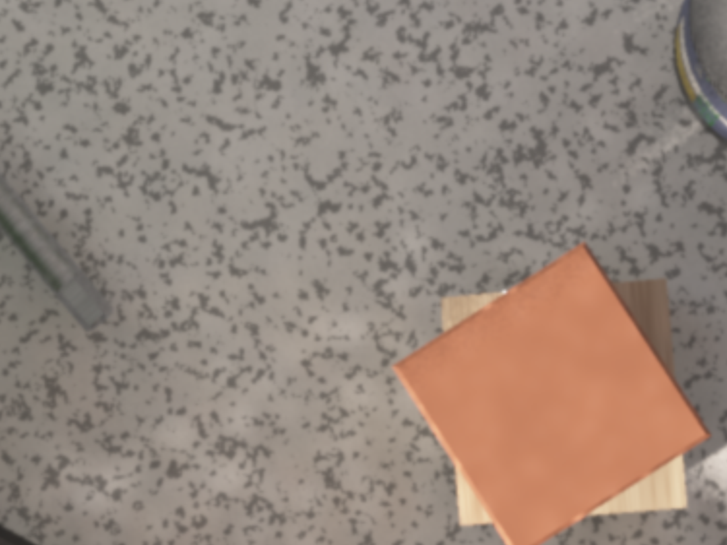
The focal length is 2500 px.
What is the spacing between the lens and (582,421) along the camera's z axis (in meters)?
0.401

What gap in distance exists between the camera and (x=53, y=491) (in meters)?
0.509

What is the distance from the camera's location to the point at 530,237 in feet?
1.646

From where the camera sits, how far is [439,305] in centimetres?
50.3

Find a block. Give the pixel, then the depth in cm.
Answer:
[551,400], 40.2 cm

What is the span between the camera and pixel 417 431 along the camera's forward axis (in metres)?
0.503
